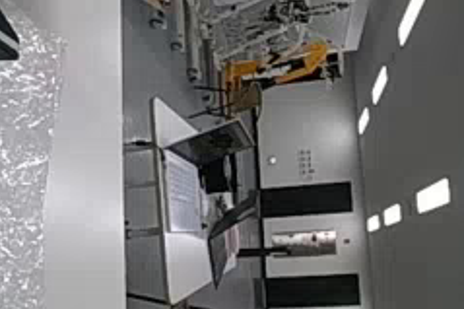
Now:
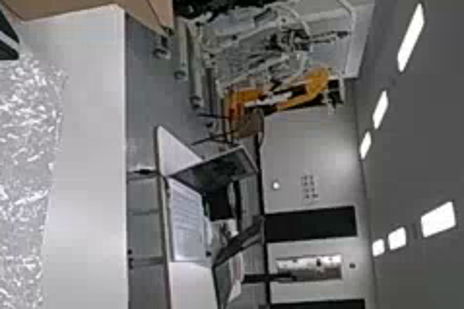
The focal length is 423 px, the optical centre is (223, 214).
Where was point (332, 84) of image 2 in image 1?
[332, 57]
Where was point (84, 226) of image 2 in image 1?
[82, 193]
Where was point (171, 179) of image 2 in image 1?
[167, 151]
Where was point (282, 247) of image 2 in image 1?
[278, 222]
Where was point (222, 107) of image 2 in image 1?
[219, 80]
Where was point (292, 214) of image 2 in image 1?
[288, 190]
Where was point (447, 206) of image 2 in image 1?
[442, 183]
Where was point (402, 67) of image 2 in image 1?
[403, 41]
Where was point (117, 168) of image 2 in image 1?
[114, 137]
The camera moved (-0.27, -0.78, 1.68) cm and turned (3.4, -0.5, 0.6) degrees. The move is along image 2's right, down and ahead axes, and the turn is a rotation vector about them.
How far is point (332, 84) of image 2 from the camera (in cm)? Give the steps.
Match in image 1: (332, 57)
Lens distortion: small
Corrected for the turn = (332, 57) rotated by (-3.4, 0.5, -0.6) degrees = (332, 84)
Disparity in x = 332 - 332 = 0 px, too small to triangulate
Depth by eye ≈ 641.8 cm
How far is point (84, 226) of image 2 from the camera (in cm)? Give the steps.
Match in image 1: (82, 193)
Lens distortion: small
Corrected for the turn = (82, 193) rotated by (-3.4, 0.5, -0.6) degrees = (86, 220)
Disparity in y = 220 - 226 = -6 px, too small to triangulate
Depth by eye ≈ 52.1 cm
